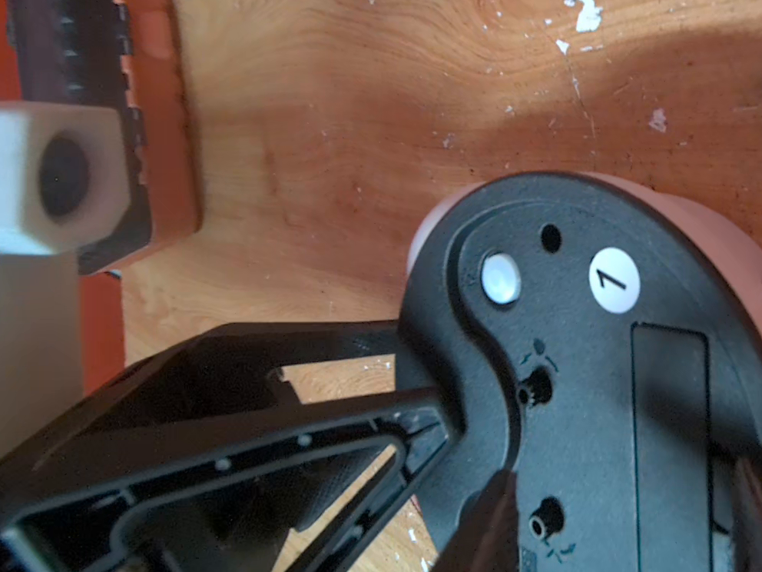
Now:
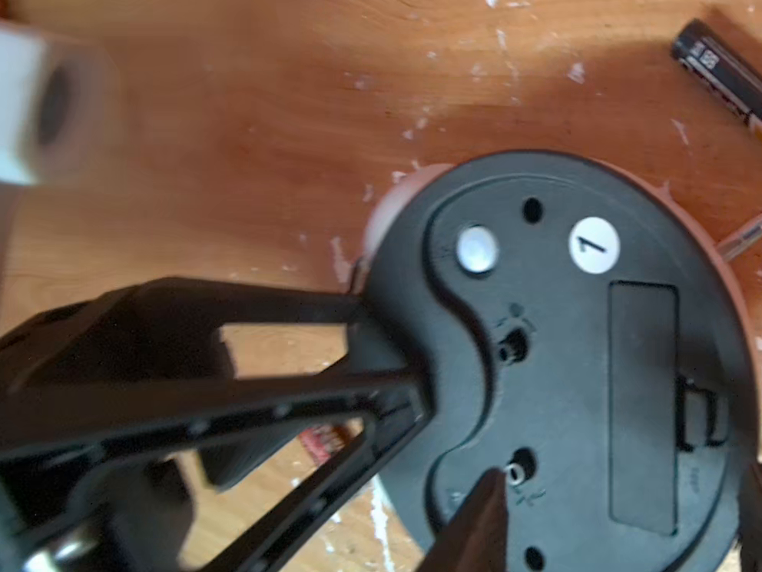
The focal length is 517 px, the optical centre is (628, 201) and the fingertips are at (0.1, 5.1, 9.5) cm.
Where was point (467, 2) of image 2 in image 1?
[540, 50]
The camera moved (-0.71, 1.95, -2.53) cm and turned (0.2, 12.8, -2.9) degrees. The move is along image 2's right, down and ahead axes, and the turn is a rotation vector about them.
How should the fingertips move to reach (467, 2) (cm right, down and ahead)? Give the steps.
Same point in image 1: (540, 50)
Lens distortion: small
With the camera's turn undone = (540, 50) rotated by (-0.2, -12.8, 2.9) degrees = (423, 35)
Shift in x = 423 − 467 = -44 px
Pixels from centre = 423 − 628 = -205 px
Depth = (focal length × move right − pixels from centre × move ahead) ÷ shift = (517 × (-0.71) − (-205) × (-2.53)) ÷ (-44) = (-367.07 − 518.65) ÷ (-44) = -885.72 ÷ (-44) = 20.1 cm
Right of the camera ≈ -6.3 cm
Down from the camera ≈ -7.2 cm
Offset = (right, down, depth) − fingertips = (-6.3, -7.2, 20.1) − (0.1, 5.1, 9.5) = (-6.4, -12.3, 10.6) cm
Between the fingers? no
